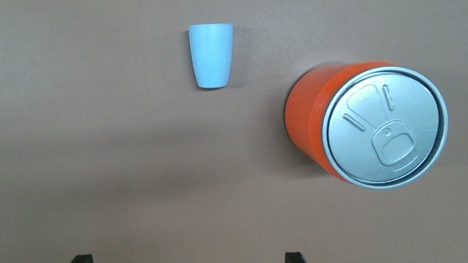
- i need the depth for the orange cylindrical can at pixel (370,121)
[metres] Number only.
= 0.415
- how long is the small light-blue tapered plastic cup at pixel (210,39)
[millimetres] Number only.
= 108
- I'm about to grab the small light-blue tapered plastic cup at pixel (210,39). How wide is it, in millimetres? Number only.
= 70
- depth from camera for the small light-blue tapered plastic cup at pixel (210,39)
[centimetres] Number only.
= 53.8
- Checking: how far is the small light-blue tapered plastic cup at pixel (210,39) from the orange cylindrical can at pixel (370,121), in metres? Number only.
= 0.279
